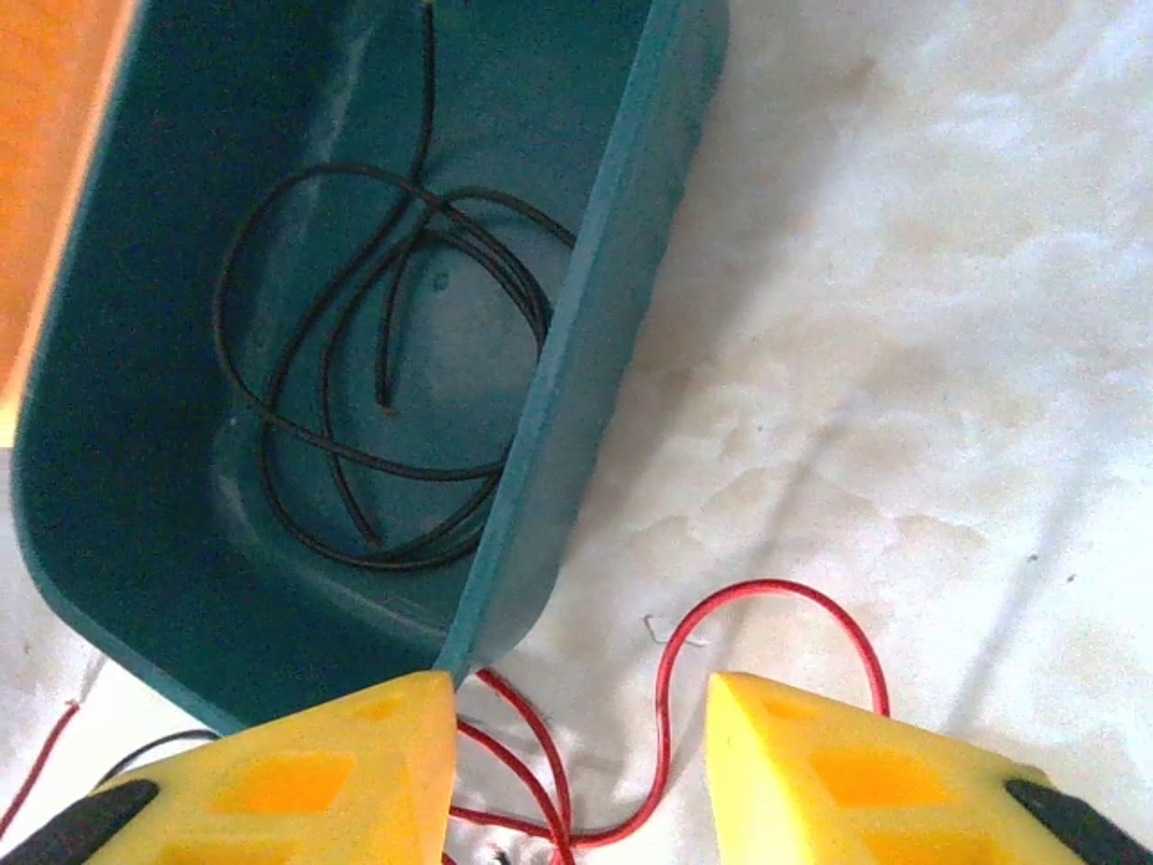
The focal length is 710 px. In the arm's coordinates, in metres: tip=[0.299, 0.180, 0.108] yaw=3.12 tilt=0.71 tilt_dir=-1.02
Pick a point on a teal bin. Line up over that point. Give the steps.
Teal bin: pixel (570, 103)
Going straight down, the gripper lands at: (740, 622)
Offset right in the picture ≈ -0.044 m
Offset up in the picture ≈ 0.151 m
Picture right, in the arm's axes = (cos(yaw), sin(yaw)) = (cos(3.12), sin(3.12)) = (-1.000, 0.022)
Picture up, in the arm's axes = (-sin(yaw), cos(yaw)) = (-0.022, -1.000)
Move = offset right × picture right + offset up × picture up = -0.044 × (-1.000, 0.022) + 0.151 × (-0.022, -1.000) = (0.041, -0.152) m
Target = tip + move = (0.299, 0.180) + (0.041, -0.152) = (0.340, 0.028) m
Distance to move = √(0.041² + (-0.152)²) = 0.157 m
Lined up to begin with (within 0.02 m)? 0.157 ≥ 0.02, so no
